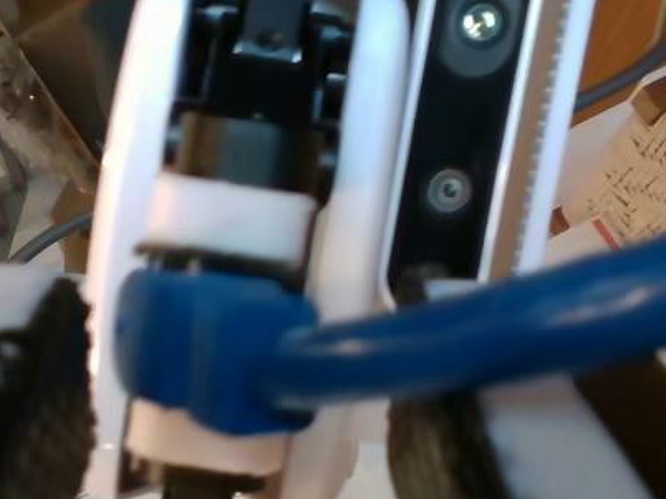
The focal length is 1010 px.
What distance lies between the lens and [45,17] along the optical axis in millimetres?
3233

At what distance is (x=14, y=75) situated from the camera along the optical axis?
128.50 inches

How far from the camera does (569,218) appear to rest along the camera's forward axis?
165.0cm

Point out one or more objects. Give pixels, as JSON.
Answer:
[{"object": "blue cable", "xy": [552, 304]}]

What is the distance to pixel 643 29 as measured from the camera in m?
2.012

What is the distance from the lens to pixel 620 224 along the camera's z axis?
60.13 inches
